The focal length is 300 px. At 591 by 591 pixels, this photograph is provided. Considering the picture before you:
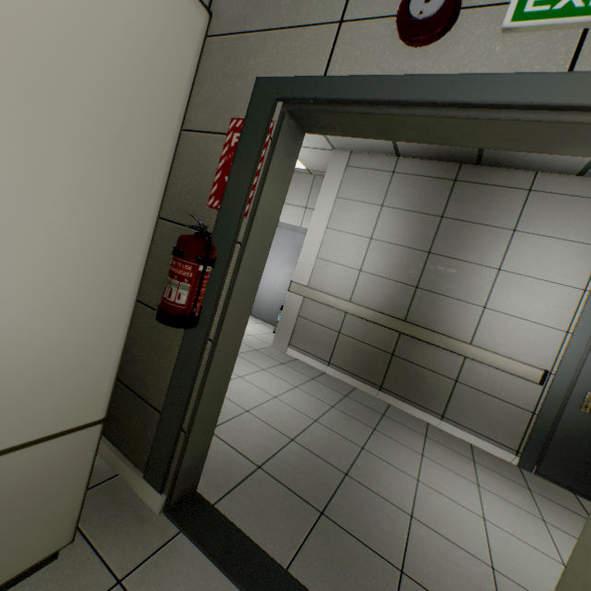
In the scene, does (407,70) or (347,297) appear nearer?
(407,70)

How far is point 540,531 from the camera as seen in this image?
237 centimetres

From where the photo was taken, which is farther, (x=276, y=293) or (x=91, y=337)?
(x=276, y=293)

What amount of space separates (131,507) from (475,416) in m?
3.72

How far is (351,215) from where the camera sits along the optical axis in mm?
4475

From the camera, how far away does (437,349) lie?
3.86 metres

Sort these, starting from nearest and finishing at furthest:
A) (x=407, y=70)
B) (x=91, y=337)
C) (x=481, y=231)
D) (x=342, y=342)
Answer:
(x=91, y=337), (x=407, y=70), (x=481, y=231), (x=342, y=342)

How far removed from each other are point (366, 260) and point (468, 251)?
4.27 ft

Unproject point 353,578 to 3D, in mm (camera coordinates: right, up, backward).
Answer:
(298, -1440, -1515)

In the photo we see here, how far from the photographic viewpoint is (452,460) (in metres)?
3.05

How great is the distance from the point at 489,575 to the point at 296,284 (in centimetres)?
371

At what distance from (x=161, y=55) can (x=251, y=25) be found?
807mm

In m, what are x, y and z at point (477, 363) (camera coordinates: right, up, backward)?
(2.23, -0.83, -3.65)

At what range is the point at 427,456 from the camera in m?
2.97

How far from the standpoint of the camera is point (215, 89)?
1.51 meters

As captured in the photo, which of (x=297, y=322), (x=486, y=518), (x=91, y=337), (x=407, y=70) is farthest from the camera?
(x=297, y=322)

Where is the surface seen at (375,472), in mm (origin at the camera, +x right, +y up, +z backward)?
(656, -1454, -2441)

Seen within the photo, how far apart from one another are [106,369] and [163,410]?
1.90 feet

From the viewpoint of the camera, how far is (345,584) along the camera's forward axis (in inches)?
57.9

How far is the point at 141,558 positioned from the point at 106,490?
43 cm

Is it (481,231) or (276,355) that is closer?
(481,231)

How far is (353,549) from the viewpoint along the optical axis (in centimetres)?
168

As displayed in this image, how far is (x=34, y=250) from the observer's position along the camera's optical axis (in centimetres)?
78
